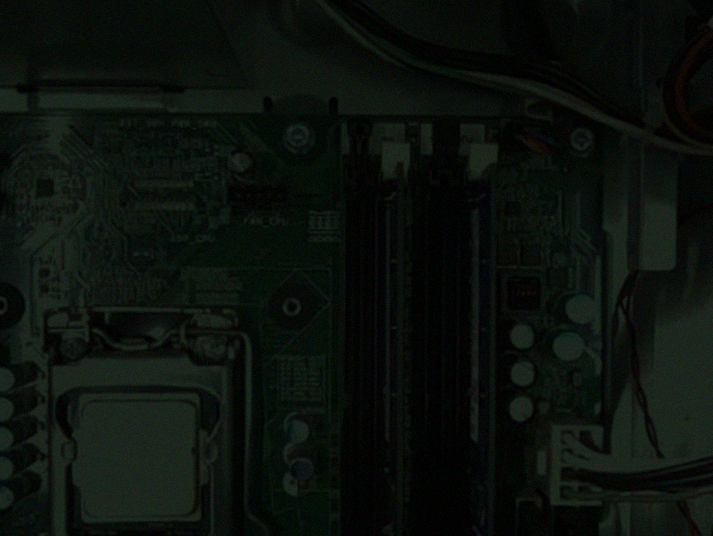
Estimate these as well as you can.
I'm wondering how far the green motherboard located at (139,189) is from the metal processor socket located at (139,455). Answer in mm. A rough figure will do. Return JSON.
{"answer_mm": 68}
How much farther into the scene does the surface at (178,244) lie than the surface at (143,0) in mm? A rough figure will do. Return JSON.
{"answer_mm": 46}
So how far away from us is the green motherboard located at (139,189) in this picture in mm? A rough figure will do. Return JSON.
{"answer_mm": 189}
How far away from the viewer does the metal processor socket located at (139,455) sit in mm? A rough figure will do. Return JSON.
{"answer_mm": 181}
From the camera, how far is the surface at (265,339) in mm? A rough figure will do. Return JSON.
{"answer_mm": 188}
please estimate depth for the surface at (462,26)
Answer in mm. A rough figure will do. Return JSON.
{"answer_mm": 203}
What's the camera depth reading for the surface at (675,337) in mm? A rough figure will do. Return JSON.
{"answer_mm": 205}
